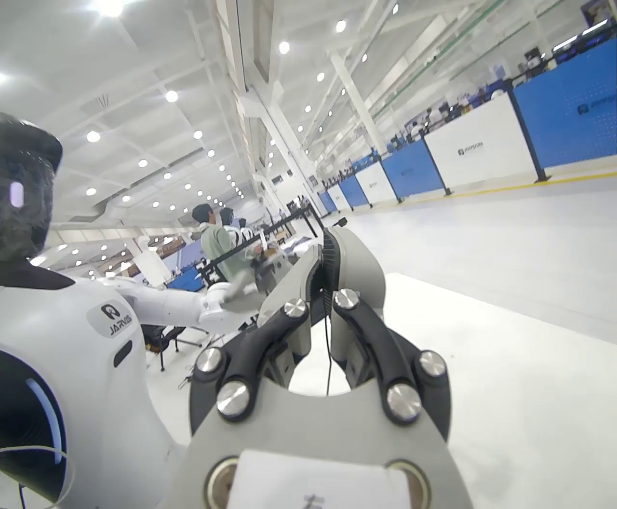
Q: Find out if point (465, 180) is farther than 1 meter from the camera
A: Yes.
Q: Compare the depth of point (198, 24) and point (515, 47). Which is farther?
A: Point (515, 47).
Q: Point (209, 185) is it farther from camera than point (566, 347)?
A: Yes.
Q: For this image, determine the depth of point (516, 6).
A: Roughly 3.19 meters.
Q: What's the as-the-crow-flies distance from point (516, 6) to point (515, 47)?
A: Roughly 0.63 meters.
